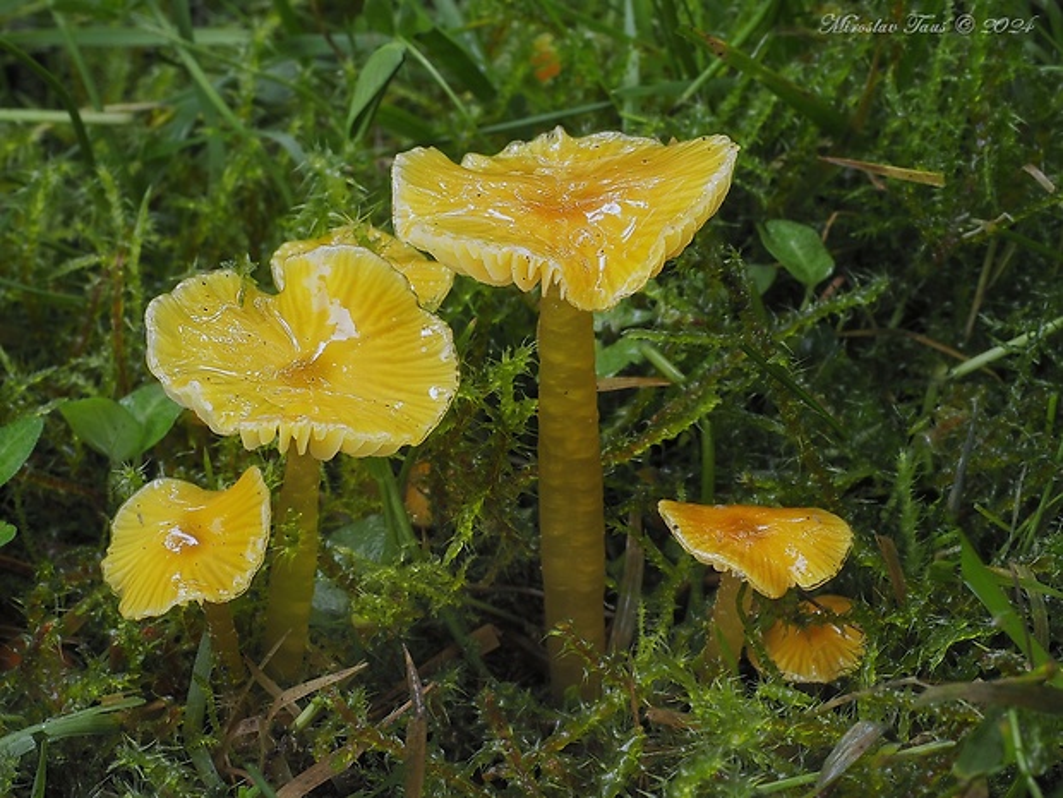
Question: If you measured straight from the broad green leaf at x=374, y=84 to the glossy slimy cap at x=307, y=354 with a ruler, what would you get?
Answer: 4.4 centimeters

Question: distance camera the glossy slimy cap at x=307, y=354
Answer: 15.0 centimeters

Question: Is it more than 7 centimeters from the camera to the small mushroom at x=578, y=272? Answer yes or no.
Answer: yes

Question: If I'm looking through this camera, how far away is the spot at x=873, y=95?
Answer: 19.1 centimeters

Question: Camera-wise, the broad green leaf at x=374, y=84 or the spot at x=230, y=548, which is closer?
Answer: the spot at x=230, y=548

